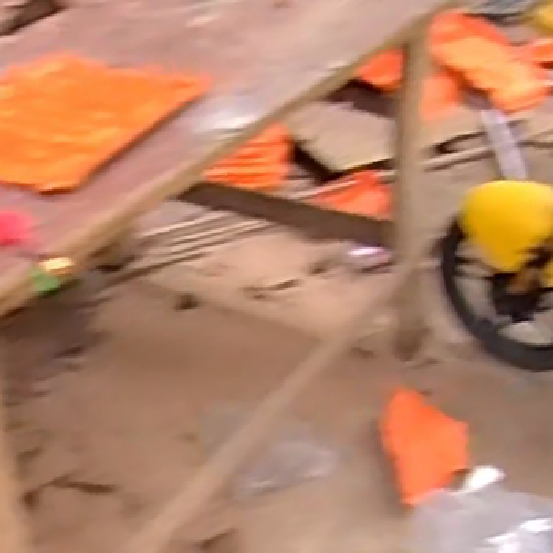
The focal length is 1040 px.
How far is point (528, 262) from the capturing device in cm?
191.4

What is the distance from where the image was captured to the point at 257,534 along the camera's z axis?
1788 millimetres

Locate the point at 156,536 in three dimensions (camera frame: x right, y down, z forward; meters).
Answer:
(-0.190, 0.411, 1.621)

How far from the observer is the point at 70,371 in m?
2.167

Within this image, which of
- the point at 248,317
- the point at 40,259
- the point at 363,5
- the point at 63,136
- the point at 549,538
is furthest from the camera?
the point at 248,317

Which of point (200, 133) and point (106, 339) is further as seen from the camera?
point (106, 339)

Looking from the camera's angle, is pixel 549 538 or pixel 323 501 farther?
pixel 323 501

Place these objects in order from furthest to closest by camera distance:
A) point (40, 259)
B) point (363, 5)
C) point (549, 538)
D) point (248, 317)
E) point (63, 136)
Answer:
1. point (248, 317)
2. point (363, 5)
3. point (549, 538)
4. point (63, 136)
5. point (40, 259)

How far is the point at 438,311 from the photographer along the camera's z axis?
7.046 feet

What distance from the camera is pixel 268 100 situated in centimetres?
134.2

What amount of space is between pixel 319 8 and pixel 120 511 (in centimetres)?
86.8

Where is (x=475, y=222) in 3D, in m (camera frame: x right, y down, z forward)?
(0.372, -0.100, 1.942)

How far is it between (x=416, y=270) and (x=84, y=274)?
2.594 feet

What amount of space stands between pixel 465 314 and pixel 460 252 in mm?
160

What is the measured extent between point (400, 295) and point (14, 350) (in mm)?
795

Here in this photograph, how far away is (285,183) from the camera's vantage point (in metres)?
2.840

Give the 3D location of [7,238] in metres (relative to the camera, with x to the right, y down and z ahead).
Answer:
(-0.262, -0.036, 1.032)

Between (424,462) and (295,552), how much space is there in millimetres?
279

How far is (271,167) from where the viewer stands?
2.884 m

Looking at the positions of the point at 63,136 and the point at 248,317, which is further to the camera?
the point at 248,317

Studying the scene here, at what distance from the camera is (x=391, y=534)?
1856 mm

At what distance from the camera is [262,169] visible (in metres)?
2.901

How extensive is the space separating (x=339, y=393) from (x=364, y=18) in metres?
0.679
